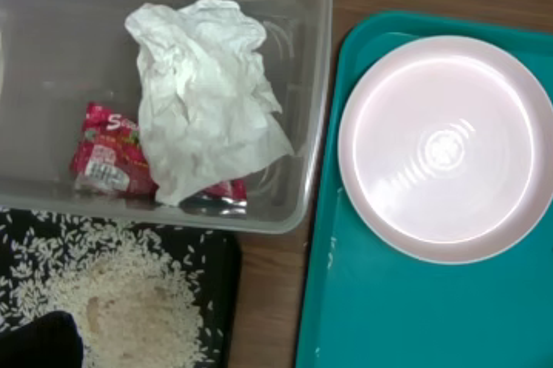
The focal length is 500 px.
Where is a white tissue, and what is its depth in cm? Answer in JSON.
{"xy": [213, 137], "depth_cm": 37.5}
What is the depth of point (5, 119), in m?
0.402
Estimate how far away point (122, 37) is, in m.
0.412
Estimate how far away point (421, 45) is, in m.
0.414
